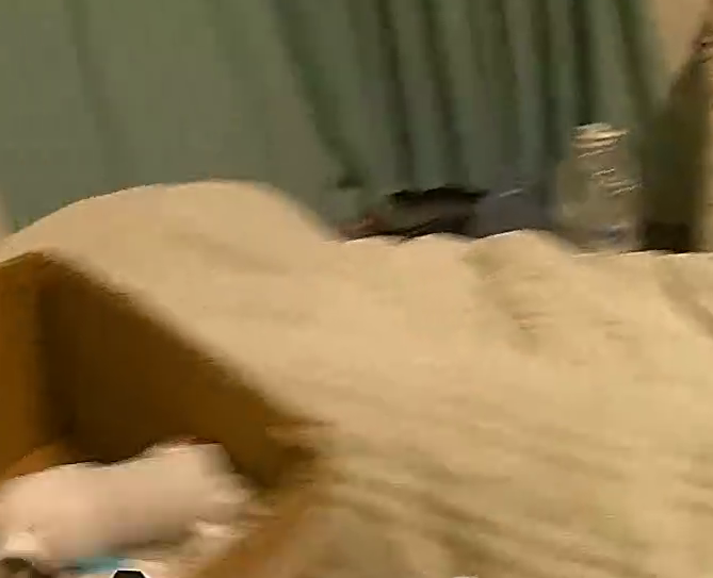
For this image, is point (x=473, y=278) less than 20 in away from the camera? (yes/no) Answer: No.
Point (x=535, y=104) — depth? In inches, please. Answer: Approximately 78.9 in.
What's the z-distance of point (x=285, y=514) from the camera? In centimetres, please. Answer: Approximately 22.2 cm.
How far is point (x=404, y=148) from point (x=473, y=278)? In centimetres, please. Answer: Approximately 167.7 cm.
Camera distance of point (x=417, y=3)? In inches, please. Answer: Approximately 77.9 in.
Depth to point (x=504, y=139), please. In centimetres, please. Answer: Approximately 210.8 cm.
